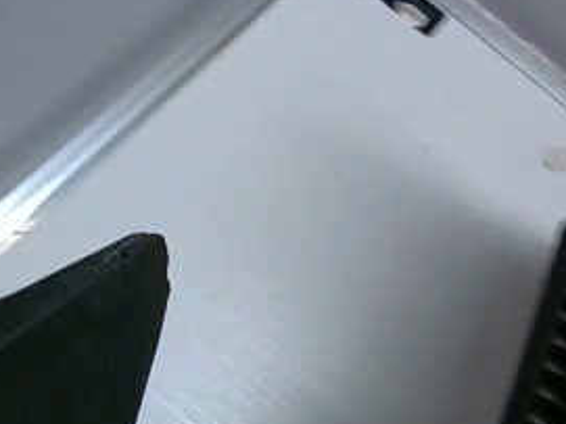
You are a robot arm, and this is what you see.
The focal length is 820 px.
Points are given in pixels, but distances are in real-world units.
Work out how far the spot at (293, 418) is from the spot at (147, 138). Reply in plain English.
Roughly 23.0 cm in a straight line.

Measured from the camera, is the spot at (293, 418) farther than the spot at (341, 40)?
no

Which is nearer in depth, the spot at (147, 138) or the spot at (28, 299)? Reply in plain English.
The spot at (28, 299) is closest.

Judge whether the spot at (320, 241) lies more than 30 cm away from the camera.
yes

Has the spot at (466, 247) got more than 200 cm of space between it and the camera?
no

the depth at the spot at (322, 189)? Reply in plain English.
64.0 cm or so.

